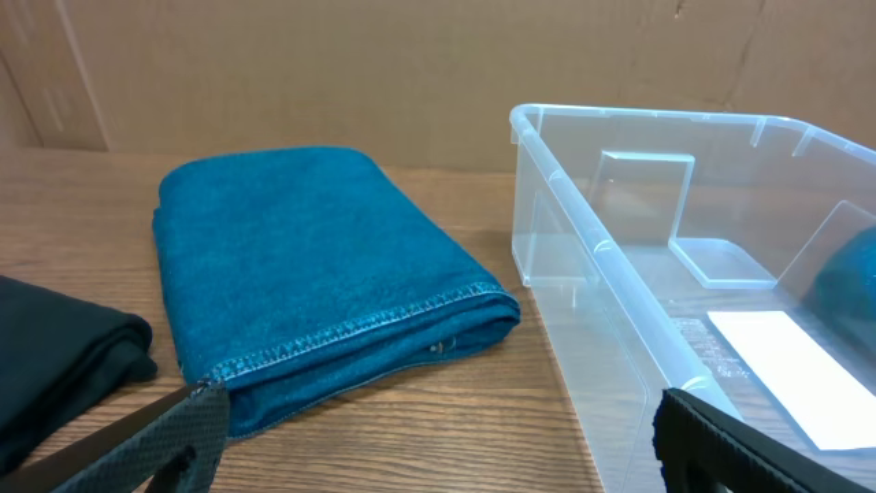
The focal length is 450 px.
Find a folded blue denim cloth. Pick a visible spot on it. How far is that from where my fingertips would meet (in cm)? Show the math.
Where the fingertips would meet: at (435, 405), depth ≈ 9.5 cm
Folded blue denim cloth: at (308, 267), depth ≈ 30.9 cm
Ahead = object depth − fingertip depth = 30.9 − 9.5 = 21.4 cm
Right of the fingertips ≈ -9.0 cm
Down from the fingertips ≈ -2.0 cm
Total distance = √(ahead² + right² + down²) = √(21.4² + (-9.0)² + (-2.0)²) = 23.3 cm
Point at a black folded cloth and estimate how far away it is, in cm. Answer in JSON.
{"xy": [62, 363], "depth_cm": 24.4}
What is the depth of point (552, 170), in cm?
28.1
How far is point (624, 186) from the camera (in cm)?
42.6
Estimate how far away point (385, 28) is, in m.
0.521
